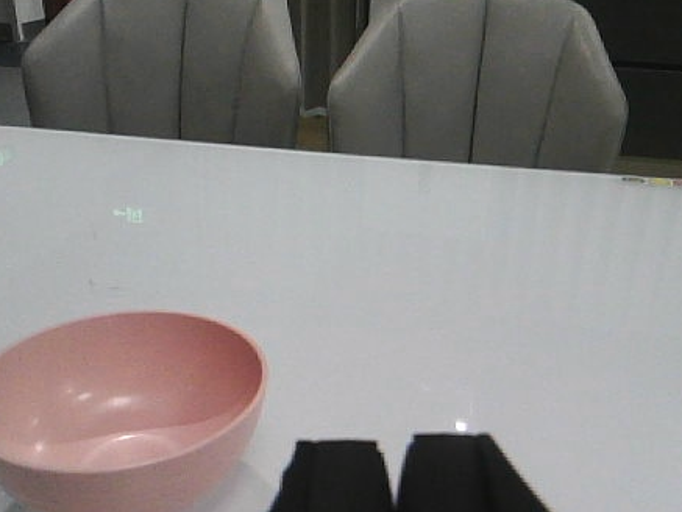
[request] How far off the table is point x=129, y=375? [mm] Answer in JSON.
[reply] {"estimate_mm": 29}
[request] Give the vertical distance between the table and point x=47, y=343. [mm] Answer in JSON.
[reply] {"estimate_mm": 54}
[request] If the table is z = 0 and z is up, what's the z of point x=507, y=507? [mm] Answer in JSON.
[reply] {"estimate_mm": 195}
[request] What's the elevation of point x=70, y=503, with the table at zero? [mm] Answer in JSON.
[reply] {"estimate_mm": 41}
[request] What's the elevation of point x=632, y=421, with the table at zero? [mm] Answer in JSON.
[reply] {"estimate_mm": 0}
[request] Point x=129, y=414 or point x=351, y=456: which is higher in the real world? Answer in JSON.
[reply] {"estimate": "point x=351, y=456"}
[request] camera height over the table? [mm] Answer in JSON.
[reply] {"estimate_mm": 260}
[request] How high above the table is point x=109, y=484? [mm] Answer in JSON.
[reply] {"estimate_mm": 53}
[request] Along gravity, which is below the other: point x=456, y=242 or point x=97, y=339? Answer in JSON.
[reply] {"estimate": "point x=456, y=242"}
